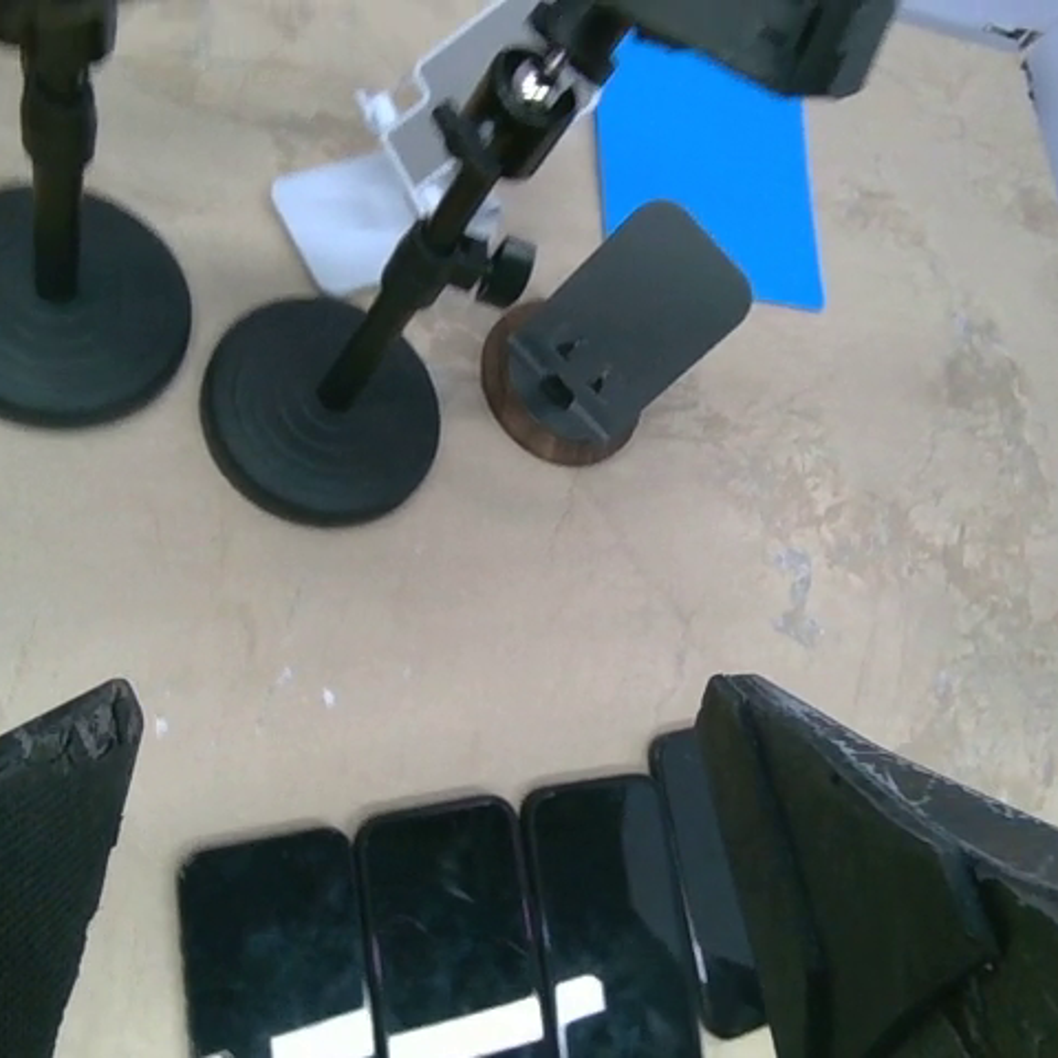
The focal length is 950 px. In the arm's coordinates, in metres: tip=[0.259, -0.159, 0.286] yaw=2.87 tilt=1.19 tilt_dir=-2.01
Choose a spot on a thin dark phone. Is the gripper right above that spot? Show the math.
Thin dark phone: at (276, 975)
Spot straight below the gripper: (203, 792)
Gap right in the image ≈ 0.033 m
Gap up in the image ≈ -0.070 m
Image right, in the arm's axes = (cos(yaw), sin(yaw)) = (cos(2.87), sin(2.87)) = (-0.963, 0.268)
Image up, in the arm's axes = (-sin(yaw), cos(yaw)) = (-0.268, -0.963)
Move = gap right × image right + gap up × image up = 0.033 × (-0.963, 0.268) + (-0.070) × (-0.268, -0.963) = (-0.013, 0.076) m
New position = tip + move = (0.259, -0.159) + (-0.013, 0.076) = (0.246, -0.083) m
Length of the move = √((-0.013)² + 0.076²) = 0.077 m
Lined up (within 0.02 m)? 0.077 ≥ 0.02, so no
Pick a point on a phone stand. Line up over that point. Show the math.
Phone stand: at (49, 287)
Spot straight below the gripper: (203, 792)
Gap right in the image ≈ -0.085 m
Gap up in the image ≈ 0.192 m
Image right, in the arm's axes = (cos(yaw), sin(yaw)) = (cos(2.87), sin(2.87)) = (-0.963, 0.268)
Image up, in the arm's axes = (-sin(yaw), cos(yaw)) = (-0.268, -0.963)
Move = gap right × image right + gap up × image up = -0.085 × (-0.963, 0.268) + 0.192 × (-0.268, -0.963) = (0.030, -0.208) m
New position = tip + move = (0.259, -0.159) + (0.030, -0.208) = (0.289, -0.367) m
Length of the move = √(0.030² + (-0.208)²) = 0.210 m
Lined up before the move (within 0.02 m)? 0.210 ≥ 0.02, so no
